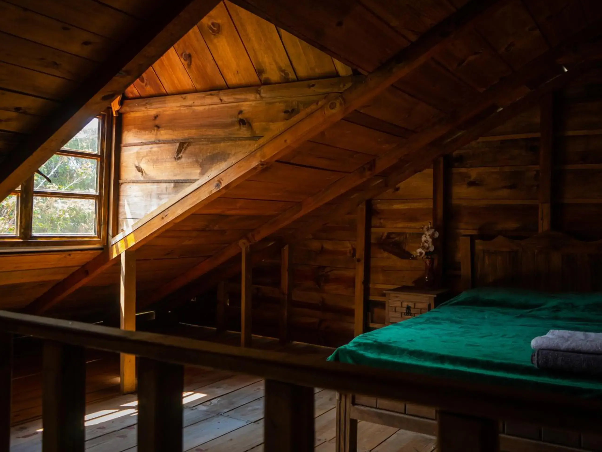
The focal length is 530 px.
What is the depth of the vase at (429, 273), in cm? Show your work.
Edge pixels: (429, 256), (429, 286)
True size ≈ 24.5 cm
Size in pixels = 286 - 256 = 30 px
Depth = focal length × true size / size in pixels = 530 × 24.5 / 30 = 432.8 cm
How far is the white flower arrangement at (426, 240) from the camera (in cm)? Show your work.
Edge pixels: (430, 223), (419, 258)
True size ≈ 29.8 cm
Size in pixels = √((430 - 419)² + (258 - 223)²) = 37 px
Depth = focal length × true size / size in pixels = 530 × 29.8 / 37 = 426.9 cm
